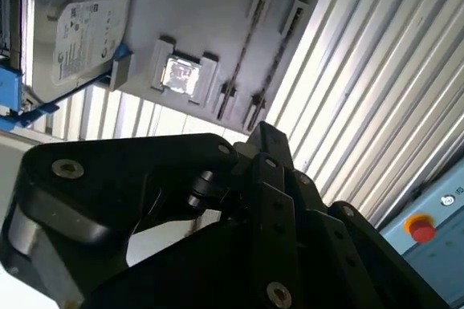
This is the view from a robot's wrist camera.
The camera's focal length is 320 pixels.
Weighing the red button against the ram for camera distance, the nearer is the ram.
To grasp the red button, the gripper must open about 0.029 m.
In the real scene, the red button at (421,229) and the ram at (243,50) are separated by 0.304 m, point to point.
